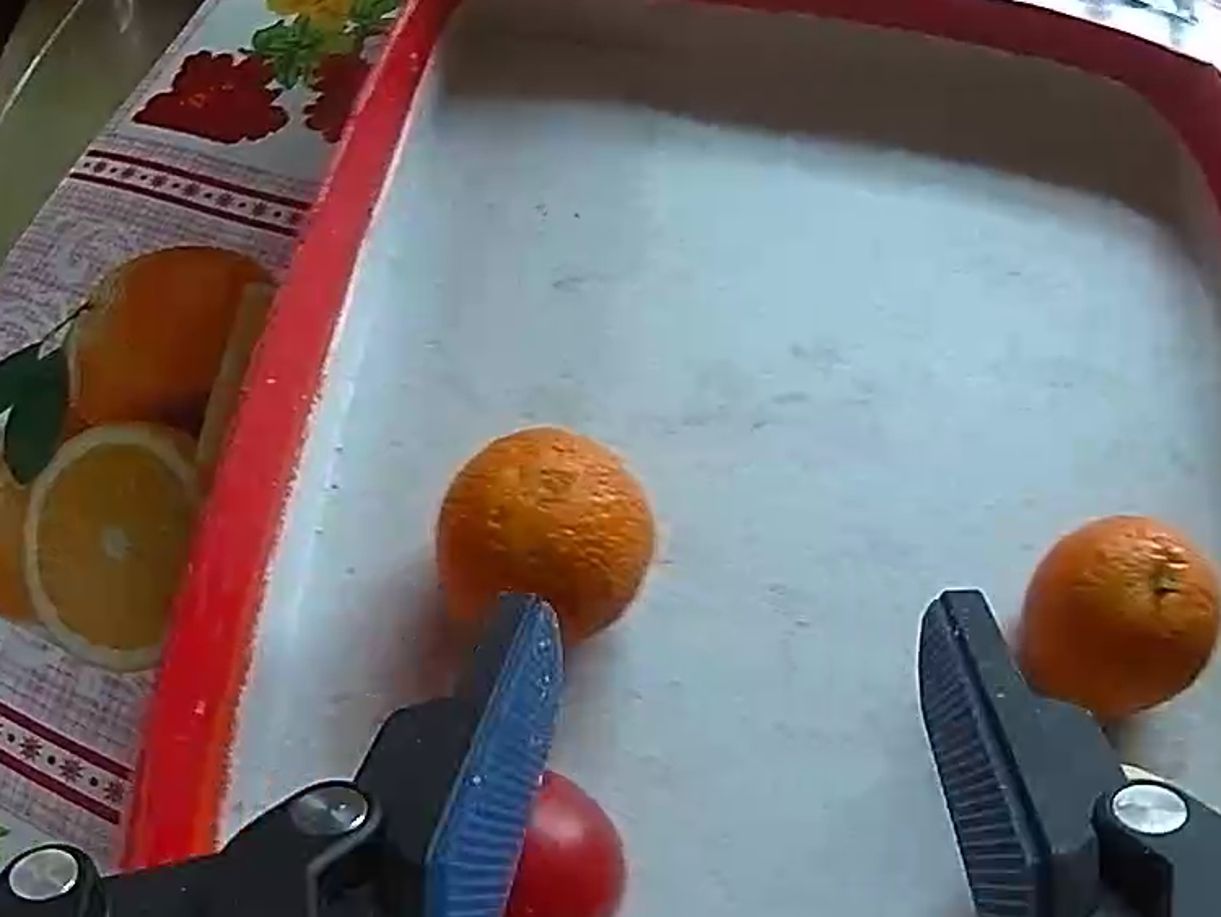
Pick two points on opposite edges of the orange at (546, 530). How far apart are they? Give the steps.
Actual span ≈ 3.3 cm
Edge pixels: (439, 516), (653, 545)
Span in pixels = √((653 − 439)² + (545 − 516)²) = 216 px
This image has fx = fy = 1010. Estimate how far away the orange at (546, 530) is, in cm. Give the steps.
Distance from the camera = focal length × actual span ÷ span in pixels = 1010 × 3.3 ÷ 216 = 15.4 cm
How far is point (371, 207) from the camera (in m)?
0.187
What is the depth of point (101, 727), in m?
0.136
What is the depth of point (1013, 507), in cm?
18.7
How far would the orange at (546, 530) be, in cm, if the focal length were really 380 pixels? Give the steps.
Distance from the camera = focal length × actual span ÷ span in pixels = 380 × 3.3 ÷ 216 = 5.8 cm
